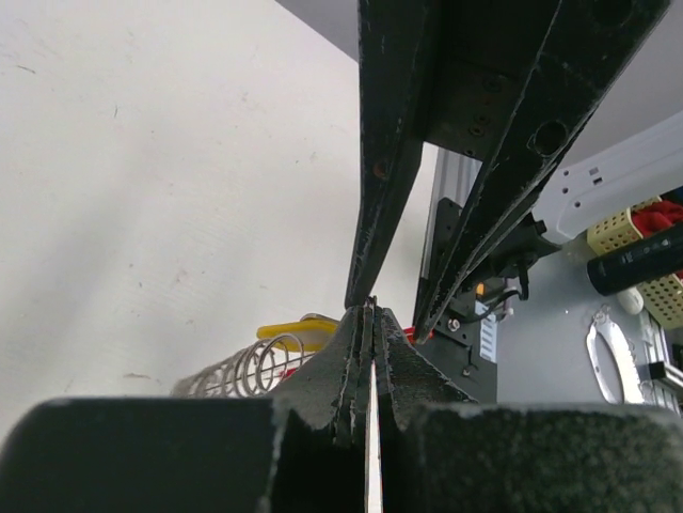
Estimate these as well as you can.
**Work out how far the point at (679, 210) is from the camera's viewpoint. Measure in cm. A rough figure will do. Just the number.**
86

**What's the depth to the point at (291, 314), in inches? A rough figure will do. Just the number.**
17

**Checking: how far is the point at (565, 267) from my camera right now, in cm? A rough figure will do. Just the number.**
73

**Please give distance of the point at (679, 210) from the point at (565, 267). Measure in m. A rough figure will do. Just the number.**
0.35

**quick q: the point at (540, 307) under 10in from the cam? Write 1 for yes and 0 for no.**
0

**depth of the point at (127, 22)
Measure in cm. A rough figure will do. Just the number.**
47

